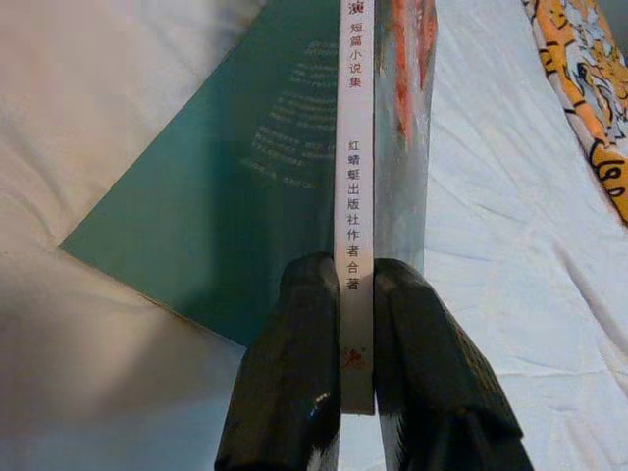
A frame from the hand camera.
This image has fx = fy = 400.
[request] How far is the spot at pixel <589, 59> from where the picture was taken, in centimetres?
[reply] Approximately 64 centimetres.
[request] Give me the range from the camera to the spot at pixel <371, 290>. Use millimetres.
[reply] Close to 84 millimetres.
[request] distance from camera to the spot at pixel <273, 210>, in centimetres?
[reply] Somewhere near 15 centimetres.
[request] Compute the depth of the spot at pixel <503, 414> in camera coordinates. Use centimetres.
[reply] It's roughly 6 centimetres from the lens.
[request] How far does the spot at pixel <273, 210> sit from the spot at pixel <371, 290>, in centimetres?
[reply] About 8 centimetres, straight-line.
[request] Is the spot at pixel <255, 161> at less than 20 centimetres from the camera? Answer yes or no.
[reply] yes
